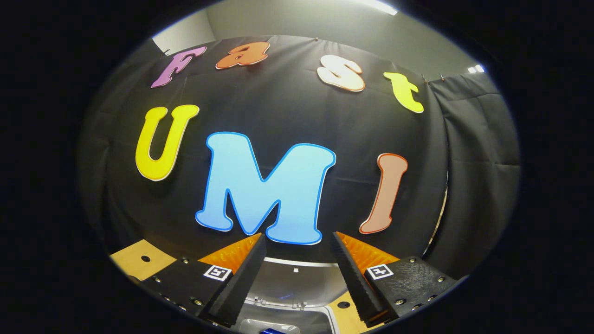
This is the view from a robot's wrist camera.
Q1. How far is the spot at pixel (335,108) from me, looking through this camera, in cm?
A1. 38.8

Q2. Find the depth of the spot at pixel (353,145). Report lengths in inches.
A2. 15.1

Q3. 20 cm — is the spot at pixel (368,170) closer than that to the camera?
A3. no

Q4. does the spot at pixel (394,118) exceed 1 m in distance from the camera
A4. no

